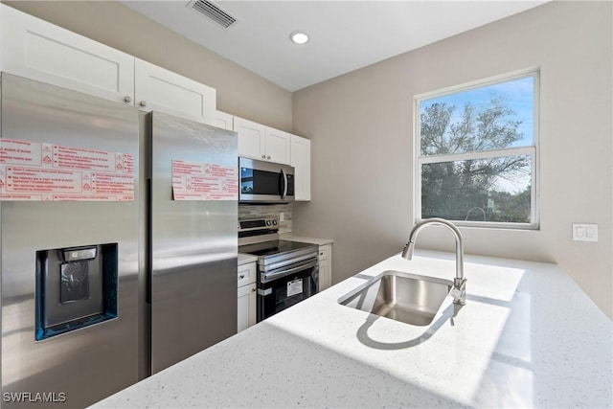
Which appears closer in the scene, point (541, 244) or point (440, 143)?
point (541, 244)

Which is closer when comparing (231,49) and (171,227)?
(171,227)

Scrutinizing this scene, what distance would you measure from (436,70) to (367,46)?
628 millimetres

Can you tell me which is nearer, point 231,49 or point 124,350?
point 124,350

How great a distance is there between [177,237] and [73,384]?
73 centimetres

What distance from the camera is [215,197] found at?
1652mm

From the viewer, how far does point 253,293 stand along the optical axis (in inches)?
81.8

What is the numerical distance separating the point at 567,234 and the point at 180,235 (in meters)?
2.45

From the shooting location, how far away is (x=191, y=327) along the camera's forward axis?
1.53 meters

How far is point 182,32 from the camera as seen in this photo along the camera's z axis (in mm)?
2109

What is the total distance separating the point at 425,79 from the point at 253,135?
1615mm

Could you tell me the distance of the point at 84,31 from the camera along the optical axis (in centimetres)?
165

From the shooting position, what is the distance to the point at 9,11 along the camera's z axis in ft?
3.60

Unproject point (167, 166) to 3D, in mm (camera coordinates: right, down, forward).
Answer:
(-766, -210, 1419)

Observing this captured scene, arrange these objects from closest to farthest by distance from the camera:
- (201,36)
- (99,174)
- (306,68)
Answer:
(99,174)
(201,36)
(306,68)

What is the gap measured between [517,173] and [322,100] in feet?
6.50

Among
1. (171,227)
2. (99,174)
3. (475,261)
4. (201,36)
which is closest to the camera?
(99,174)

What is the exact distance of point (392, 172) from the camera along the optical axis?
245 centimetres

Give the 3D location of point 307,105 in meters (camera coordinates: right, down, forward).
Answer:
(0.02, -1.18, 3.08)

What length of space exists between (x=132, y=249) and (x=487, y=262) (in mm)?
2114

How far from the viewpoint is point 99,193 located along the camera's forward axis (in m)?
1.17

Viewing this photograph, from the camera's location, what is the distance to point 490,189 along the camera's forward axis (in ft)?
6.68

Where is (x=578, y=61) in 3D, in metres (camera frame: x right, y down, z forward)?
(1.76, -0.92, 1.67)
